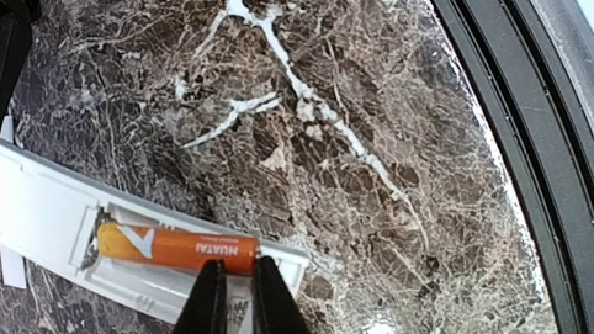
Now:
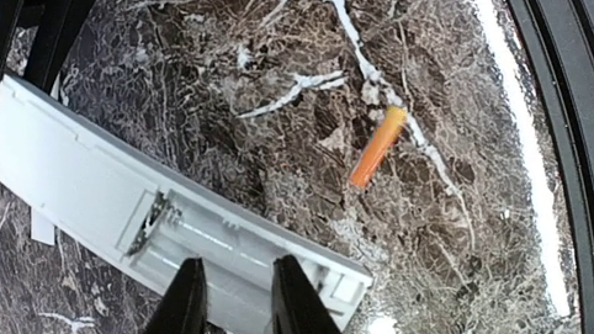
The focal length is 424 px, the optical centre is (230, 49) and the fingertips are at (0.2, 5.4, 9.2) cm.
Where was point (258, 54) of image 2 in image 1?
[194, 85]
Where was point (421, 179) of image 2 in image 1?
[365, 188]
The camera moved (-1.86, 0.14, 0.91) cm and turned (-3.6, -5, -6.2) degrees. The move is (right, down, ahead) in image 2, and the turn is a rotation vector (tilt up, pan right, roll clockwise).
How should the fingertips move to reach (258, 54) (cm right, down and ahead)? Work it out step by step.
In image 1: (194, 85)
Lens distortion: small
Without the rotation = (194, 85) rotated by (3.6, 5, 6.2) degrees = (229, 56)
Parallax in x = 229 - 258 = -29 px
Pixels from centre = 229 - 230 = -1 px
Depth = (focal length * move right - pixels from centre * move ahead) / parallax = (424 * (-1.86) - (-1) * 0.91) / (-29) = (-788.64 - (-0.91)) / (-29) = -787.73 / (-29) = 27.2 cm
Right of the camera = (x - centre x) * depth / focal length = (258 - 230) * 27.2 / 424 = 1.8 cm
Down from the camera = (y - centre y) * depth / focal length = (54 - 49) * 27.2 / 424 = 0.3 cm
Offset = (right, down, depth) - fingertips = (1.8, 0.3, 27.2) - (0.2, 5.4, 9.2) = (1.6, -5.1, 18.0) cm
Is that point where the fingertips would close? no
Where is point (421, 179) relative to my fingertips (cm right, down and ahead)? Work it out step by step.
In image 1: (365, 188)
Lens distortion: too large to triangulate
Depth by eye ≈ 21.5 cm
Right of the camera ≈ 10.8 cm
Down from the camera ≈ 7.3 cm
Offset = (right, down, depth) - fingertips = (10.8, 7.3, 21.5) - (0.2, 5.4, 9.2) = (10.6, 1.9, 12.3) cm
Is that point where the fingertips would close? no
